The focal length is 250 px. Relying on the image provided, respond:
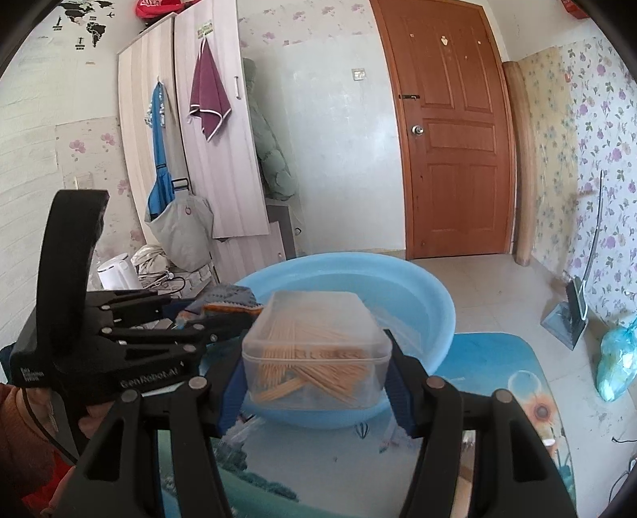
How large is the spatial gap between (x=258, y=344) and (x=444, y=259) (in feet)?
5.685

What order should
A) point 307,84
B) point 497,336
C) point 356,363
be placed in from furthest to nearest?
point 307,84 → point 497,336 → point 356,363

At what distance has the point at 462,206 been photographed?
142.6cm

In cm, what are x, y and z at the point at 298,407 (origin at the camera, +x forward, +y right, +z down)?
(9.3, -0.8, 6.4)

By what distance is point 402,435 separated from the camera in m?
0.166

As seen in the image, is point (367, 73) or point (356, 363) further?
point (367, 73)

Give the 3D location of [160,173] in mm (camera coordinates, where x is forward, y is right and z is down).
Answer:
(816, -641, -356)

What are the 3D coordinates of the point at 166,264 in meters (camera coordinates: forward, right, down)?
(0.907, -0.643, 0.017)

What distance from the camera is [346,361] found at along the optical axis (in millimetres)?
90

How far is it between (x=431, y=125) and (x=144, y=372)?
5.429 ft

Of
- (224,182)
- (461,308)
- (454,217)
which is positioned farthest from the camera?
(454,217)

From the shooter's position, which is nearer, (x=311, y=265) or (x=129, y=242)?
(x=311, y=265)

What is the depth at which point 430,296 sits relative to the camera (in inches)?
8.87

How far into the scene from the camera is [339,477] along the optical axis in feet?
0.465

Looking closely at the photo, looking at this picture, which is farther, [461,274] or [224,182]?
[461,274]

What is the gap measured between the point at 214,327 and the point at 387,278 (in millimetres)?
213

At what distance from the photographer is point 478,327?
3.125 feet

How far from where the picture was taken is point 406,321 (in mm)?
248

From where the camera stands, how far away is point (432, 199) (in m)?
1.449

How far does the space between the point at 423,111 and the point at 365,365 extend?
5.257 feet

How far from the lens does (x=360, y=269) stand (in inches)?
12.52

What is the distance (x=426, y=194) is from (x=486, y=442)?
1609 millimetres

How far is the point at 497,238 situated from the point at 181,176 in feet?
6.481
